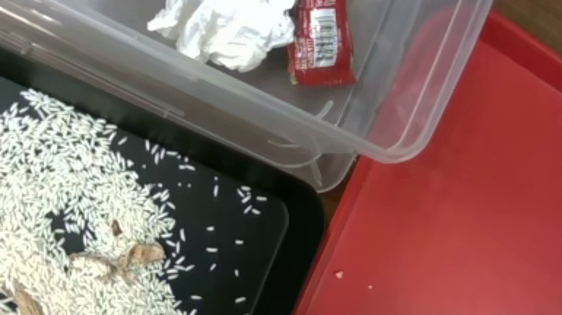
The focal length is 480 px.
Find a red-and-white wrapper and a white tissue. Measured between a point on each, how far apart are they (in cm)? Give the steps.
Red-and-white wrapper: at (321, 48), depth ≈ 28.0 cm
White tissue: at (225, 19), depth ≈ 26.1 cm
Difference in the image plane ≈ 5.6 cm
Depth difference = 28.0 − 26.1 = 1.9 cm
Distance = √(difference in the image plane² + depth difference²) = √(5.6² + 1.9²) = 5.9 cm
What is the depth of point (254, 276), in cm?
30.0
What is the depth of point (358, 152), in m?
0.209
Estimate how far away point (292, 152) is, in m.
0.302
